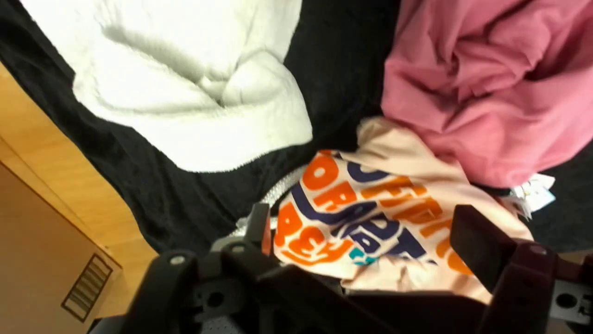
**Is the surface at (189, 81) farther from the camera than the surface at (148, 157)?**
no

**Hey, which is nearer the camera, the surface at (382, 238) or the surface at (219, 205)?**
surface at (382, 238)

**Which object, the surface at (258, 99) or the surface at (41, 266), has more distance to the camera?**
surface at (41, 266)

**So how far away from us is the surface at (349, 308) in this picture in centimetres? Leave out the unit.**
8.0

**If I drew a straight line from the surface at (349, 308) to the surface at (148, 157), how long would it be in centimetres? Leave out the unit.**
33.7

